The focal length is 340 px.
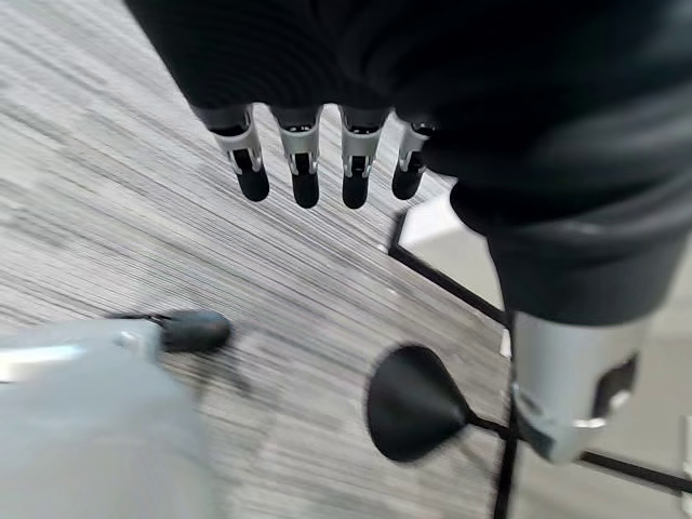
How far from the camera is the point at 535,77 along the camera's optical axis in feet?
0.14

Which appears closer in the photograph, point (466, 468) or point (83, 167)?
point (83, 167)

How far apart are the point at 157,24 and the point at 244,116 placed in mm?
44

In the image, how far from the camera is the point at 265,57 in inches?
2.51

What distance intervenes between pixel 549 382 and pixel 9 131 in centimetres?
69.5

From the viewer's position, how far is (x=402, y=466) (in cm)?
71.0

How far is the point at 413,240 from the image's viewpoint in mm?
709

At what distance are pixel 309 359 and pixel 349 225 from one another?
11.58 inches

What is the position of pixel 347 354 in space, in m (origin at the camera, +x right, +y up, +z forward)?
(-0.012, -0.152, 0.685)

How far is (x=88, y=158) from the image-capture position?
51.2 cm

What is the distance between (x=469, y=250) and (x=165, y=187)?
1.827ft

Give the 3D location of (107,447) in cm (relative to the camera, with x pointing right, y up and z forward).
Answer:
(-11.7, -8.0, 16.1)

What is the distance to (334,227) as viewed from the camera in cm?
71.3

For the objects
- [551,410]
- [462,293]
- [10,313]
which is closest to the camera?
[551,410]

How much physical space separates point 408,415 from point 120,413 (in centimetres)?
57.3

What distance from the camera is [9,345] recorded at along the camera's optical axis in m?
0.26

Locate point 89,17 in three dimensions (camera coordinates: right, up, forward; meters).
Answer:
(-0.421, 0.417, 0.533)

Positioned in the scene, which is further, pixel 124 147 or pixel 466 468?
pixel 466 468

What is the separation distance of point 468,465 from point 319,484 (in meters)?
0.38

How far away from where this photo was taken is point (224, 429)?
55.4 centimetres

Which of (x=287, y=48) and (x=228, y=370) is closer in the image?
(x=287, y=48)

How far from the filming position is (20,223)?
463 mm

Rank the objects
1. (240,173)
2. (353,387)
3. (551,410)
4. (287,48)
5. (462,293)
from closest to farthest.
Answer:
(287,48) < (551,410) < (240,173) < (353,387) < (462,293)
